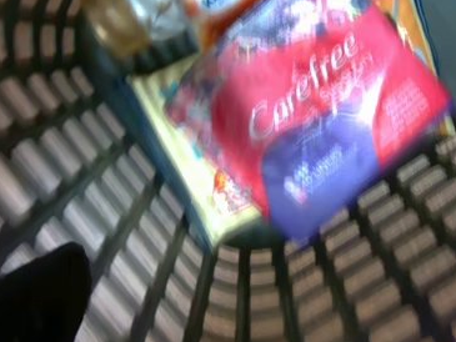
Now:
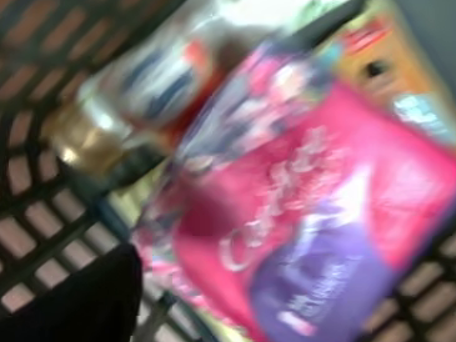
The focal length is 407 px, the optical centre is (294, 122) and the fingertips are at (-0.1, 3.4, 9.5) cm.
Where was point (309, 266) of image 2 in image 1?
[318, 146]
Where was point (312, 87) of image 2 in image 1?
[355, 3]
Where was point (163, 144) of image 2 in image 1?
[200, 37]
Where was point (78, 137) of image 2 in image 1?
[112, 18]
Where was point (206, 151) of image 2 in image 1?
[256, 34]
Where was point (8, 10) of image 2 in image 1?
out of view
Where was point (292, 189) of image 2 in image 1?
[320, 81]
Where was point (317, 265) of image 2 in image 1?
[326, 147]
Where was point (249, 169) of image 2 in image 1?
[289, 57]
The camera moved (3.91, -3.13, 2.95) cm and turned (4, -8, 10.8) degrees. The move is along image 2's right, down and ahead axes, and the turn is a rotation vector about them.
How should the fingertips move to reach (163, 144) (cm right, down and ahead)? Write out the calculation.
Match in image 1: (200, 37)
Lens distortion: small
Corrected for the turn = (200, 37) rotated by (-4, 8, -10.8) degrees = (248, 81)
Parallax in x = 248 - 163 = 85 px
Pixels from centre = 248 - 294 = -46 px
Depth = (focal length * move right - pixels from centre * move ahead) / parallax = (407 * 3.91 - (-46) * 2.95) / 85 = (1591.37 - (-135.7)) / 85 = 1727.07 / 85 = 20.3 cm
Right of the camera = (x - centre x) * depth / focal length = (163 - 294) * 20.3 / 407 = -6.5 cm
Down from the camera = (y - centre y) * depth / focal length = (144 - 122) * 20.3 / 407 = 1.1 cm
From the fingertips = (right, down, depth) - fingertips = (-6.5, 1.1, 20.3) - (-0.1, 3.4, 9.5) = (-6.4, -2.3, 10.8) cm
Would the fingertips close on that exact spot? no
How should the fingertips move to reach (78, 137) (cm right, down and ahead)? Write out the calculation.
Match in image 1: (112, 18)
Lens distortion: small
Corrected for the turn = (112, 18) rotated by (-4, 8, -10.8) degrees = (166, 81)
Parallax in x = 166 - 78 = 88 px
Pixels from centre = 166 - 294 = -128 px
Depth = (focal length * move right - pixels from centre * move ahead) / parallax = (407 * 3.91 - (-128) * 2.95) / 88 = (1591.37 - (-377.6)) / 88 = 1968.97 / 88 = 22.4 cm
Right of the camera = (x - centre x) * depth / focal length = (78 - 294) * 22.4 / 407 = -11.9 cm
Down from the camera = (y - centre y) * depth / focal length = (137 - 122) * 22.4 / 407 = 0.8 cm
From the fingertips = (right, down, depth) - fingertips = (-11.9, 0.8, 22.4) - (-0.1, 3.4, 9.5) = (-11.8, -2.6, 12.9) cm
Would the fingertips close on that exact spot? no
